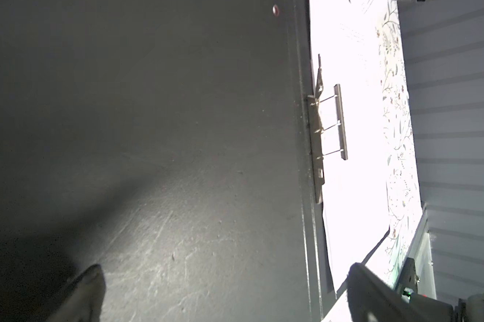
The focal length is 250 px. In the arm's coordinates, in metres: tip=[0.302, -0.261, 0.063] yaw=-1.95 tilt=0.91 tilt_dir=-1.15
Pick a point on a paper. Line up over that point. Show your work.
Paper: at (343, 31)
Where the gripper would land: (164, 252)
Error right in the picture ≈ 0.234 m
Error up in the picture ≈ 0.200 m
Picture right, in the arm's axes = (cos(yaw), sin(yaw)) = (cos(-1.95), sin(-1.95)) = (-0.370, -0.929)
Picture up, in the arm's axes = (-sin(yaw), cos(yaw)) = (0.929, -0.370)
Move = error right · picture right + error up · picture up = 0.234 · (-0.370, -0.929) + 0.200 · (0.929, -0.370) = (0.099, -0.291) m
Target = tip + move = (0.302, -0.261) + (0.099, -0.291) = (0.401, -0.552) m
Distance to move = √(0.099² + (-0.291)²) = 0.307 m
Already lined up (within 0.02 m)? 0.307 ≥ 0.02, so no
